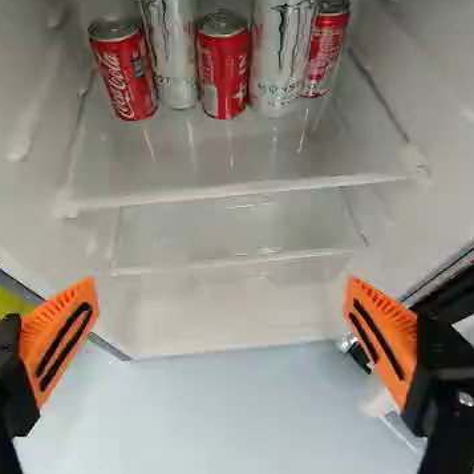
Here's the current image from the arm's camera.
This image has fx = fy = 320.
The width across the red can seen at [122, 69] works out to 4.7 centimetres.
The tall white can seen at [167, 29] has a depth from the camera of 32.6 centimetres.
